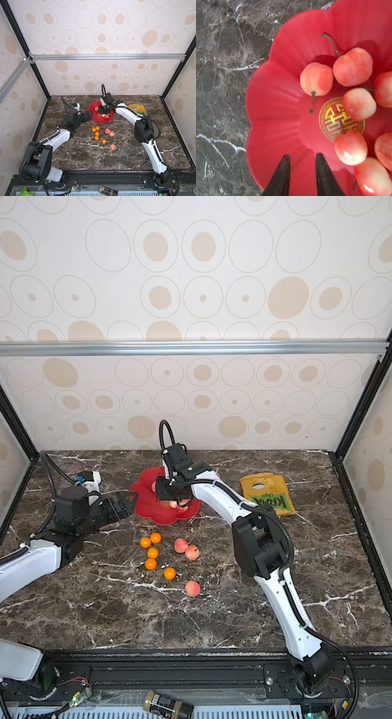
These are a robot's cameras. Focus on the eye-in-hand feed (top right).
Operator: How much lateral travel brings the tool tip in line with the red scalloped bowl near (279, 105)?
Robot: Just about 38 millimetres to the left.
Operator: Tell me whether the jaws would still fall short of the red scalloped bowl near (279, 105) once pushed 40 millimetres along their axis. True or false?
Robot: true
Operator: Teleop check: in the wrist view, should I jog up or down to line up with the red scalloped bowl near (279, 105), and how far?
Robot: Estimate: 1 millimetre up.
